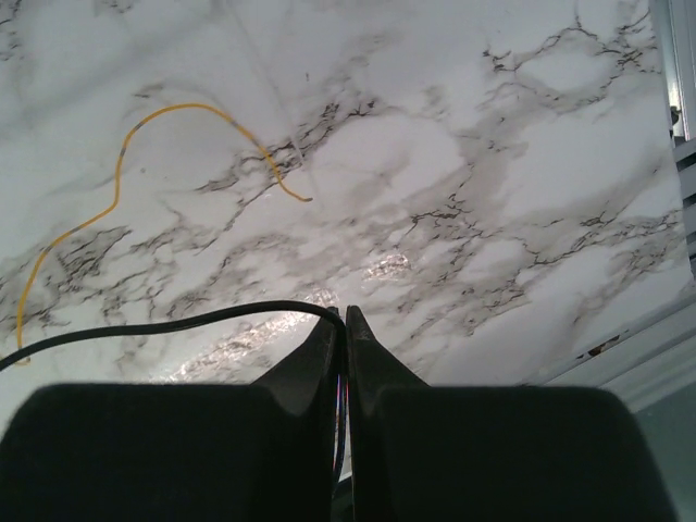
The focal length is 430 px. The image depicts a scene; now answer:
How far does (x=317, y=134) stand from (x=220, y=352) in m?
0.136

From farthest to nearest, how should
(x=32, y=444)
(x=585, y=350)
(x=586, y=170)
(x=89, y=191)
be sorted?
(x=585, y=350) → (x=586, y=170) → (x=89, y=191) → (x=32, y=444)

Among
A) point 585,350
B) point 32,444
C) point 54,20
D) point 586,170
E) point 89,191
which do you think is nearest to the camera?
point 32,444

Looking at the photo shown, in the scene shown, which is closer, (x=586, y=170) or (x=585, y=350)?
(x=586, y=170)

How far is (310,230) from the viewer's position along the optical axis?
0.772 feet

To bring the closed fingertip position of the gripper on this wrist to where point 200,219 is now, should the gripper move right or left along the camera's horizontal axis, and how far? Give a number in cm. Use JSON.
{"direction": "left", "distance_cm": 7.2}

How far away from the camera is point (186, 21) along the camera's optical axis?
19.2 cm

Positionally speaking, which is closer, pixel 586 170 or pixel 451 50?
pixel 451 50

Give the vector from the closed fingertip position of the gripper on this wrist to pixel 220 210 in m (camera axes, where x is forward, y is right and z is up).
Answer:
(0.074, -0.062, 0.046)

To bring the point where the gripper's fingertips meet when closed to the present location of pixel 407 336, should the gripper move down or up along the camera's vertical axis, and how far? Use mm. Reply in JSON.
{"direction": "down", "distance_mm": 28}

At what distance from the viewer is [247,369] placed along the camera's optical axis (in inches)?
10.11

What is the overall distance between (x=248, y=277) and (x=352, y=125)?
10.0 centimetres

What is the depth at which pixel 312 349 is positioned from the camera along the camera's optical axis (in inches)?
3.98

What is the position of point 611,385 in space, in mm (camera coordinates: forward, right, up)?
(322, 199, -93)

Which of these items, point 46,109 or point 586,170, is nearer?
point 46,109

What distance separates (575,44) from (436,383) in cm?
21.7

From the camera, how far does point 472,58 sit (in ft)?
0.725

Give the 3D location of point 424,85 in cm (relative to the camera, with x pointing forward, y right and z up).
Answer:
(22.1, 3.9, 9.2)

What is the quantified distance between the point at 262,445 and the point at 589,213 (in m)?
0.283

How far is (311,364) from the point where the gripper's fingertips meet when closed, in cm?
5.8

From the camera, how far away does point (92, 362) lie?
238 mm

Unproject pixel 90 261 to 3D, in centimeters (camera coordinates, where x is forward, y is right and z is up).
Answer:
(21.9, -13.4, 0.1)

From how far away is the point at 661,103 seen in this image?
0.249 metres

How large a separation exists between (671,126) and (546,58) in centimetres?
9.7

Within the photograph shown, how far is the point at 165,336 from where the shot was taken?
0.241 metres

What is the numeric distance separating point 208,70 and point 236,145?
3.6 centimetres

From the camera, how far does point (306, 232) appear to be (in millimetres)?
235
